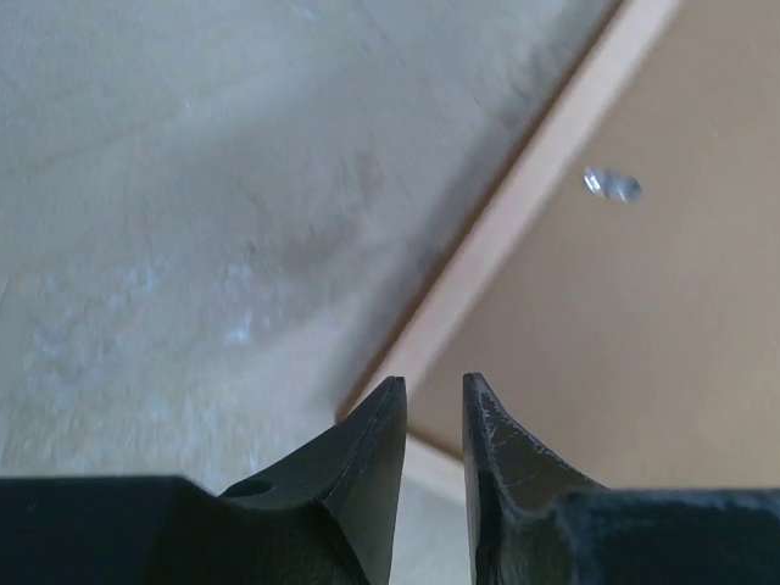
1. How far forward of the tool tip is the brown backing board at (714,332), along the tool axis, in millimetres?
64 millimetres.
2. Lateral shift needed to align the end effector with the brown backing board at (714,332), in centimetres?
Right 12.0 centimetres.
